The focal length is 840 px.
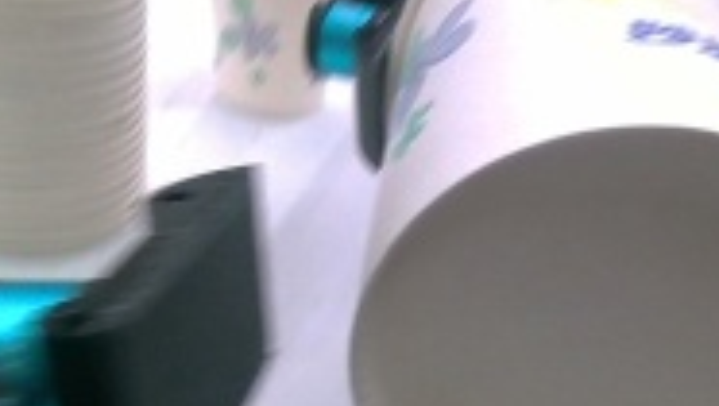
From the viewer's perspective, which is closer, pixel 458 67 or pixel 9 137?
pixel 458 67

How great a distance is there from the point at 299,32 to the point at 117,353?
323 mm

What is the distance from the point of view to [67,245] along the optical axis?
0.998ft

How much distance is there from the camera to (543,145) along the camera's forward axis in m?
0.072

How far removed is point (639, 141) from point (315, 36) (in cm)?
11.0

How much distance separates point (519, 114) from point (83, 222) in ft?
0.817

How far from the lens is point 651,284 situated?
7.6 centimetres

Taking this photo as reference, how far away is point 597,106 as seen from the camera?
0.074 meters

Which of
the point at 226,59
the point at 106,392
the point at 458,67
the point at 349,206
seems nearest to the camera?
the point at 106,392

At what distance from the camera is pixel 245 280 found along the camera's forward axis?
0.326ft

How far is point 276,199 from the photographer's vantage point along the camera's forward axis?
35.6 cm

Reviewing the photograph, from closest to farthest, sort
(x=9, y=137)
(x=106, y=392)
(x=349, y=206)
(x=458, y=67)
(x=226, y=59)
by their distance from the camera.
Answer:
(x=106, y=392) < (x=458, y=67) < (x=9, y=137) < (x=349, y=206) < (x=226, y=59)

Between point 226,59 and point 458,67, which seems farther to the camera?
point 226,59

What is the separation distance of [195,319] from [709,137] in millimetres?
52

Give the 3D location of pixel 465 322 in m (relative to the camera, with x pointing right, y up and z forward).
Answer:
(0.010, -0.011, 0.079)

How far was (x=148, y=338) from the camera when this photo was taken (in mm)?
77

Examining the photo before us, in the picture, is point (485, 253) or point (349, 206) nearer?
point (485, 253)

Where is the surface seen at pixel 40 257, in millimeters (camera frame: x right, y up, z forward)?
(-107, -19, 303)

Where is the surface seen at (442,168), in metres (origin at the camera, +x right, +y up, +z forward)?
(0.008, 0.003, 0.079)

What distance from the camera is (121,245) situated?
12.47 inches

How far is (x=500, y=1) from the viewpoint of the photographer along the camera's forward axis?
4.22 inches

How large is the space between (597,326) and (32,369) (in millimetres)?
51
